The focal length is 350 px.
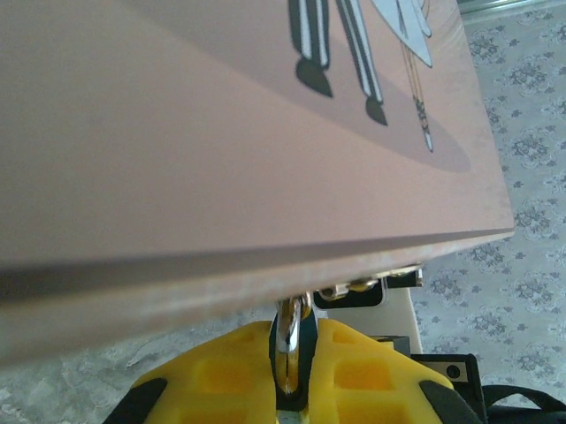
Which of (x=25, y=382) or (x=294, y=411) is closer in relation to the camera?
(x=294, y=411)

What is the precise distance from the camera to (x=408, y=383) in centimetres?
6.3

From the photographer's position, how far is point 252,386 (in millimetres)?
62

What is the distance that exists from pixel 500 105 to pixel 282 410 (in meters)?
0.637

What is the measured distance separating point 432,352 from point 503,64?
0.487 metres

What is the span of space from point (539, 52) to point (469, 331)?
455 millimetres

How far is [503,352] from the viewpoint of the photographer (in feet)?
1.777

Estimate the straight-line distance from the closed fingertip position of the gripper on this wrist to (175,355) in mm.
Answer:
145

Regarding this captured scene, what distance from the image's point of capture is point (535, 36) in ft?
1.766

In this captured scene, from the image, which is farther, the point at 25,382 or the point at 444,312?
the point at 444,312

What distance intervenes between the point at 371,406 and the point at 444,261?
1.917 ft

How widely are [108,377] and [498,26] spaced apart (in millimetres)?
700

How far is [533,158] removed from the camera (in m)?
0.536

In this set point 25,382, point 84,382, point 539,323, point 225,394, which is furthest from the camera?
point 539,323

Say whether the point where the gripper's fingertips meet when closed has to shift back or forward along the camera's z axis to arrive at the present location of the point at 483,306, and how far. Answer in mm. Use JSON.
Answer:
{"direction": "forward", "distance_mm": 462}

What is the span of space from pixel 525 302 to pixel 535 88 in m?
0.334

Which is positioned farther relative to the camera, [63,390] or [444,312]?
[444,312]

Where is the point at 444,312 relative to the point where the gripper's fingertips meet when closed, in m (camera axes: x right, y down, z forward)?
(0.271, 0.133, 0.483)

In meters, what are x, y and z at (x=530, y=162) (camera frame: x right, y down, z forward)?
(0.390, -0.077, 0.537)

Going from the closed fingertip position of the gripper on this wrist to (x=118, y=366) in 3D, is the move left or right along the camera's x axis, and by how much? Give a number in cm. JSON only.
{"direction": "left", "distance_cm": 8.4}

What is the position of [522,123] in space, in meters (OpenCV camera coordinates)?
(0.381, -0.141, 0.543)

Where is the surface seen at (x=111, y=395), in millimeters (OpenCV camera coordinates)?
(-83, 90, 169)

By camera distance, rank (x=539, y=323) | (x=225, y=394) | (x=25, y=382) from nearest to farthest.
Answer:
(x=225, y=394) → (x=25, y=382) → (x=539, y=323)

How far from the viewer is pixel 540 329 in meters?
0.525

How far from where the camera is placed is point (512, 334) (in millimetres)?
539

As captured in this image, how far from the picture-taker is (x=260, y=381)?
0.064 meters

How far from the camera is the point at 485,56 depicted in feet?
1.853
